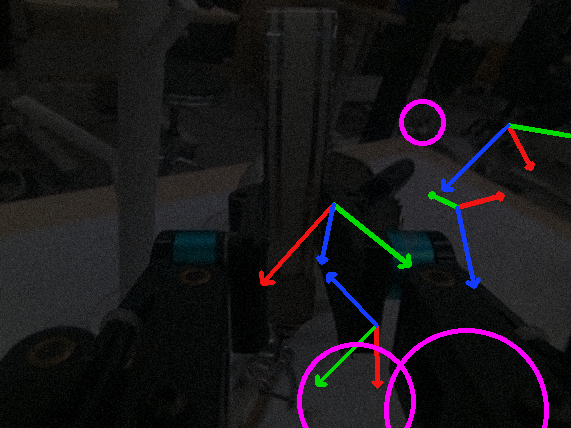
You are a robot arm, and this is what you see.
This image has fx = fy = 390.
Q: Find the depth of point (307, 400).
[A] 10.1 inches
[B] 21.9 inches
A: A
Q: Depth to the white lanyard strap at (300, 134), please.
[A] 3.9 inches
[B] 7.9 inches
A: A
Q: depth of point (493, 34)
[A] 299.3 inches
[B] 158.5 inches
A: B
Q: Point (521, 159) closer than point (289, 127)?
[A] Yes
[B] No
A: B
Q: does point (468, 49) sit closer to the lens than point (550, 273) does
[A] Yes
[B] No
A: B
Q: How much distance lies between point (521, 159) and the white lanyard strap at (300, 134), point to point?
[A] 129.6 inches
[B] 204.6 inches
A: A
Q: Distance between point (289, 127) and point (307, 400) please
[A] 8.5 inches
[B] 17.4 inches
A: A
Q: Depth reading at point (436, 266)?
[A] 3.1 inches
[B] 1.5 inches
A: A
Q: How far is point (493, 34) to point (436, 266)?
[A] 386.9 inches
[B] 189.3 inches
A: B
